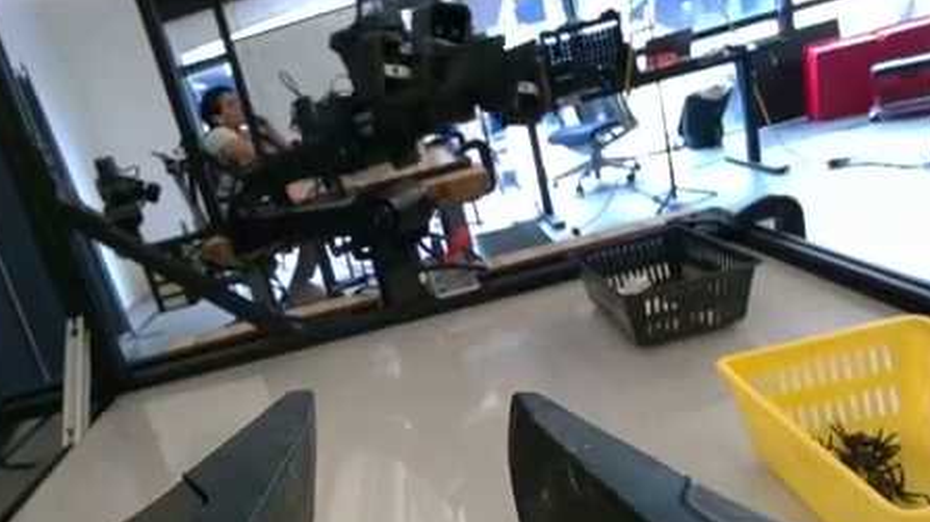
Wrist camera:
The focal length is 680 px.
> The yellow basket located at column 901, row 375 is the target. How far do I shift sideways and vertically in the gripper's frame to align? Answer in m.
0.293 right and 0.108 down
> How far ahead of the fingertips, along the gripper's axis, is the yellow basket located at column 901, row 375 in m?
0.248
